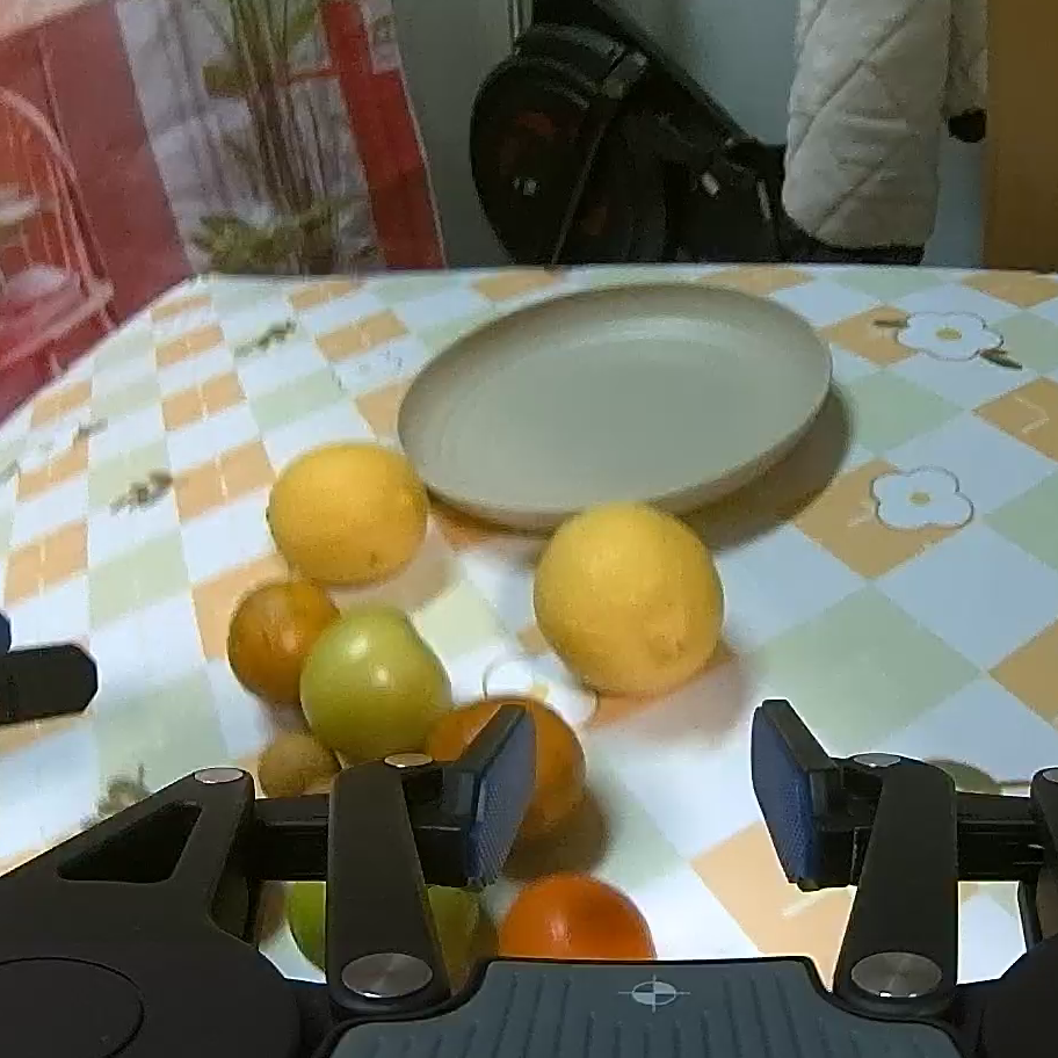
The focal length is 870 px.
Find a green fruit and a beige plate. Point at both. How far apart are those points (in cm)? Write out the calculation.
Green fruit: at (377, 689), depth ≈ 24.2 cm
Beige plate: at (667, 396), depth ≈ 40.3 cm
Gap across the image ≈ 13.9 cm
Depth gap = 40.3 - 24.2 = 16.1 cm
Total distance = √(gap across the image² + depth gap²) = √(13.9² + 16.1²) = 21.3 cm
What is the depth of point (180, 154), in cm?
92.1
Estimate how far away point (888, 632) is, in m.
0.28
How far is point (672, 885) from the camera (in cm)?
21.9
